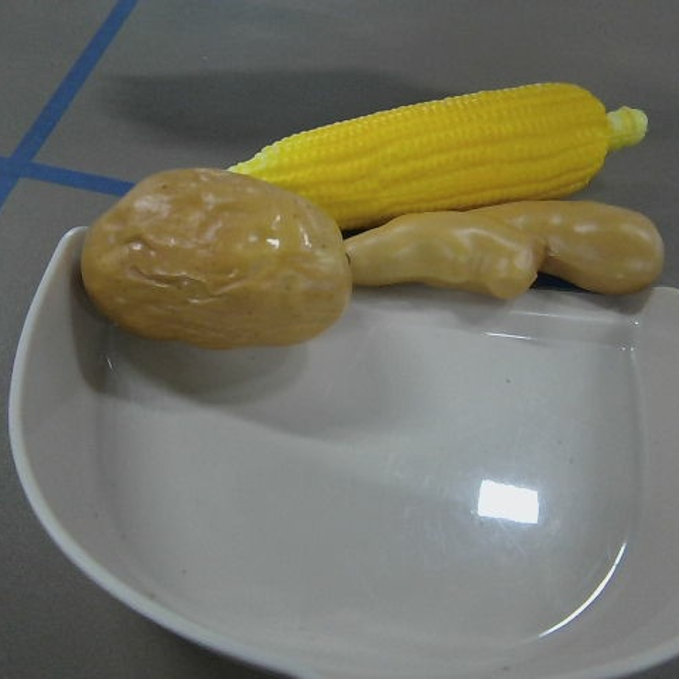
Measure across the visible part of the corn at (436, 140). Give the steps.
Real size ≈ 4.6 cm
Endpoints: (431, 102), (447, 208)
Size in the image = √((447 - 431)² + (208 - 102)²) = 107 px
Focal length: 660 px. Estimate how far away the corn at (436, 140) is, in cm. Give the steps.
Distance = focal length × real size / size in the image = 660 × 4.6 / 107 = 28.4 cm
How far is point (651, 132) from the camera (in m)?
0.35
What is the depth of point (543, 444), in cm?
23.7
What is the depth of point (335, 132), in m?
0.27
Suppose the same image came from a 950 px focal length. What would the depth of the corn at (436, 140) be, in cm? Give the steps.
Distance = focal length × real size / size in the image = 950 × 4.6 / 107 = 40.8 cm
